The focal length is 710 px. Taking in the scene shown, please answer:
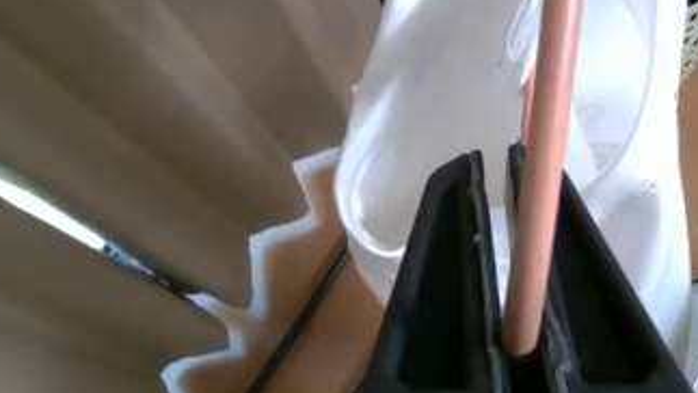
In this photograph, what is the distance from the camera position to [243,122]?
105.1 cm

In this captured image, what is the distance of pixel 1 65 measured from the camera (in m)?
0.742

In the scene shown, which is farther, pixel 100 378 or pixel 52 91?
pixel 100 378

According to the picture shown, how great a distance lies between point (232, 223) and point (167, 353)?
23.4cm

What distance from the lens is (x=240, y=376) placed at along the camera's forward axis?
4.141ft

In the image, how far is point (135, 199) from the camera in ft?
3.167

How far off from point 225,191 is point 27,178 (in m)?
0.349

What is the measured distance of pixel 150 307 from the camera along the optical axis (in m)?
1.084

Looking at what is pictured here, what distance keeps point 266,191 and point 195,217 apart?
139 millimetres

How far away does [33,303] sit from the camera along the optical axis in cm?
92.2

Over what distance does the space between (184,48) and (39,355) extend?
0.434 metres

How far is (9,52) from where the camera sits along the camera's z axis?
744 millimetres

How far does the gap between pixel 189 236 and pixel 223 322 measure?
0.911ft

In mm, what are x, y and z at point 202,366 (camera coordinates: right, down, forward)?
(-257, 303, 1295)

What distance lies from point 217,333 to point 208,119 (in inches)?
16.98

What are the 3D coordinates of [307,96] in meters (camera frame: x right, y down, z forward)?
(-0.063, -0.162, 1.159)

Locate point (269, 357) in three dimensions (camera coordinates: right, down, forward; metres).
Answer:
(-0.137, 0.283, 1.261)

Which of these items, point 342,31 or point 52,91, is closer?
point 52,91

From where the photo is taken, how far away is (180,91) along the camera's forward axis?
0.921m

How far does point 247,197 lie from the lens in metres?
1.176
